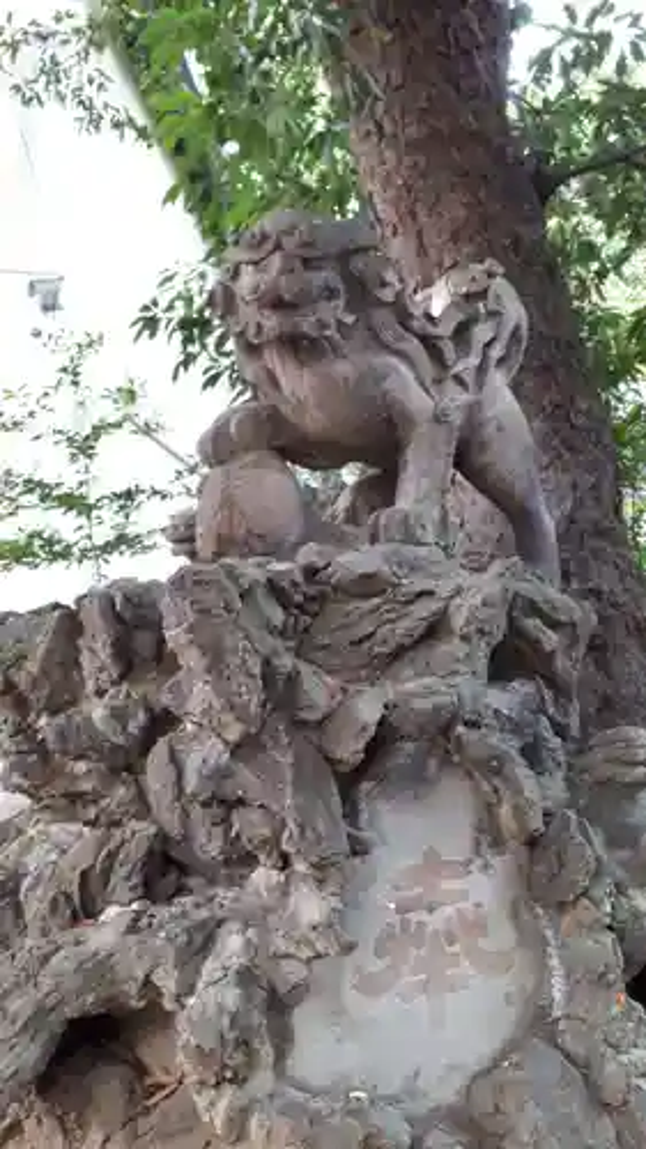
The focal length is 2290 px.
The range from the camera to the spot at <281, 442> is 446 centimetres.
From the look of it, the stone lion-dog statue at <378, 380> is 437 centimetres from the camera.
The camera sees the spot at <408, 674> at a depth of 397 centimetres.
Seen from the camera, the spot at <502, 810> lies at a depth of 387 centimetres.
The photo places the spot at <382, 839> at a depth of 387 centimetres.
